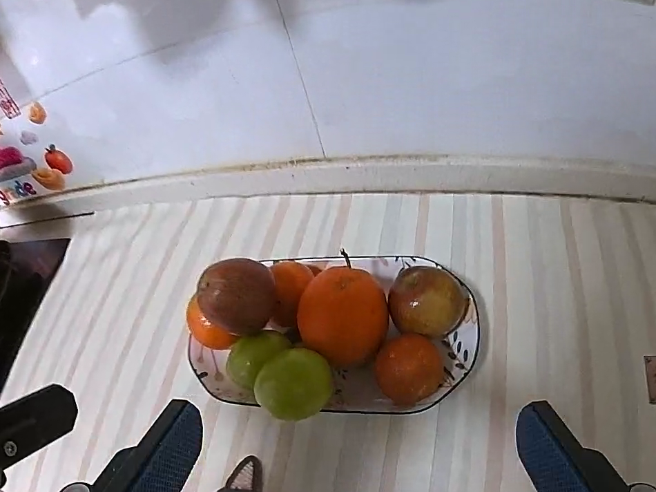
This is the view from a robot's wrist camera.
Q: Edge to edge, how wide is the green apple located at <293, 387>? No need to be exact.
A: The green apple located at <293, 387>: about 0.05 meters.
Q: Of the green apple located at <293, 387> and the patterned plate located at <358, 393>, which has the smaller depth?
A: The green apple, I think.
Q: What's the straight distance from the green apple located at <293, 387> over to the patterned plate located at <358, 393>? No need to be exact.
A: 0.08 meters or so.
